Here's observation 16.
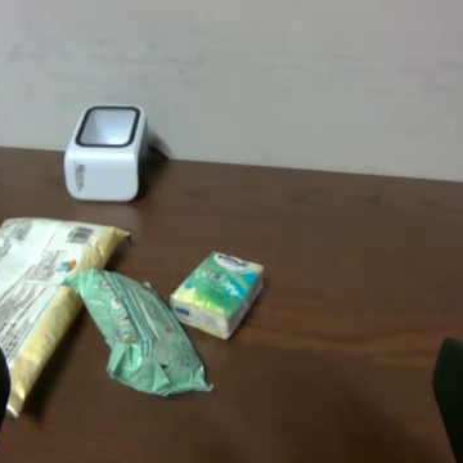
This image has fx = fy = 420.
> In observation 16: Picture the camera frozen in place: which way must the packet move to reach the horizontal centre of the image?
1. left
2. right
2
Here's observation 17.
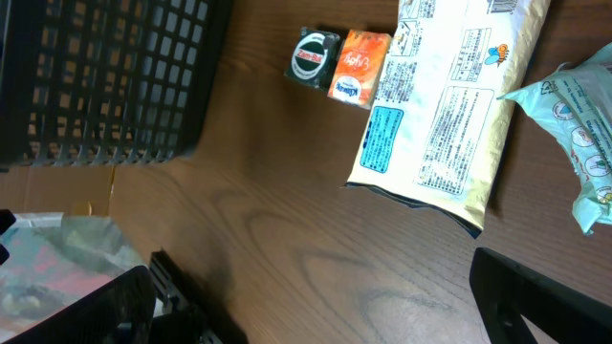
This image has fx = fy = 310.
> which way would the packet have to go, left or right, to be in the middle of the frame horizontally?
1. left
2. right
1
